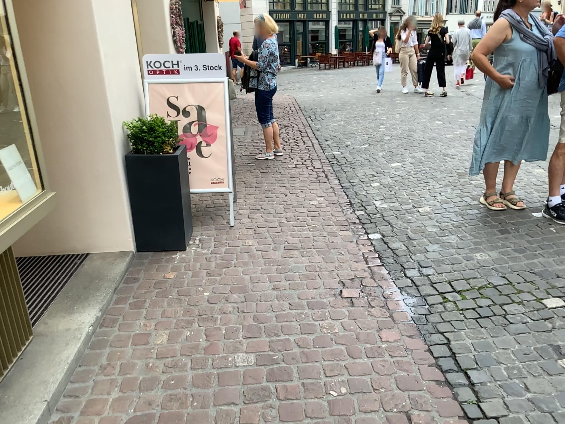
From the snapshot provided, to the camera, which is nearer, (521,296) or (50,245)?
(521,296)

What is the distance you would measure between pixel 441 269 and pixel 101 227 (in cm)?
228

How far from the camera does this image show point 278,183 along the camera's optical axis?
4910 millimetres

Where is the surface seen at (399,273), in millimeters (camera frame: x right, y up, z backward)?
(771, -390, -2979)

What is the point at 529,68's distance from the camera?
3.32 meters

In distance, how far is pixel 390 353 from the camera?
2.24m

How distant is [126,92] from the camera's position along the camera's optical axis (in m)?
3.31

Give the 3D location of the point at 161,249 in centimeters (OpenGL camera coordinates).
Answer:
(-83, -27, -335)

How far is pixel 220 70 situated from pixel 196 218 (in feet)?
4.05

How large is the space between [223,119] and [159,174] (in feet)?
2.65

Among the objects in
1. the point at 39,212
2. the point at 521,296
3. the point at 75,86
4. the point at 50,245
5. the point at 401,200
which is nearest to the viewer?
the point at 39,212

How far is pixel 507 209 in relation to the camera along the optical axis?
3730 mm

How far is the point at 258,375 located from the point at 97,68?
2045 millimetres

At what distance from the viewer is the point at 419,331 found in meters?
2.40

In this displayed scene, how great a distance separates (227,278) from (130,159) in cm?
106

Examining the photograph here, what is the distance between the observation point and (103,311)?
2611 millimetres

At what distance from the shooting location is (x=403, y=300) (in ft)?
8.81

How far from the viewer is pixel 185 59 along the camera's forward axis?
376cm

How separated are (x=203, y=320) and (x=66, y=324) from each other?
2.28ft

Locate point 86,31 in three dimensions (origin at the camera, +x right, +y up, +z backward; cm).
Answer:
(-114, 108, -280)

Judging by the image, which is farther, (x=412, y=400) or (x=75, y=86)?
(x=75, y=86)

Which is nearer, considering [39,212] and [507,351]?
[39,212]

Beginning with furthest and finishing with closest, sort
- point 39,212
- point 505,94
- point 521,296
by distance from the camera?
1. point 505,94
2. point 521,296
3. point 39,212
